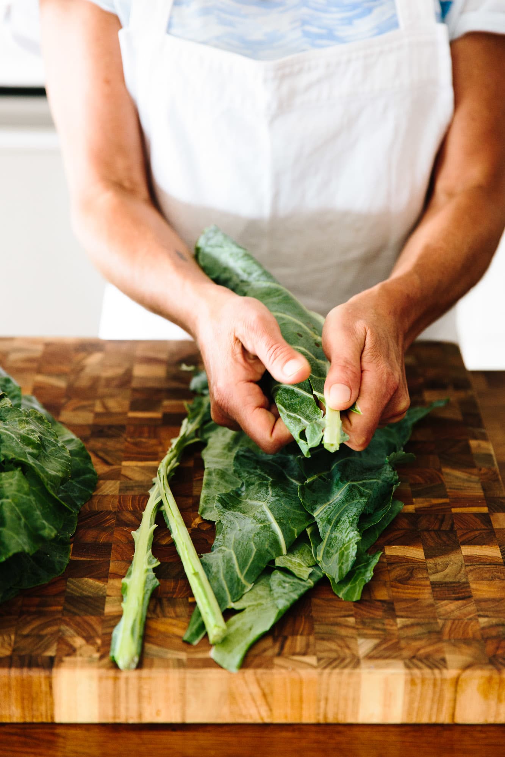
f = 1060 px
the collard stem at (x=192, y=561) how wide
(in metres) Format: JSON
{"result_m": 0.014}
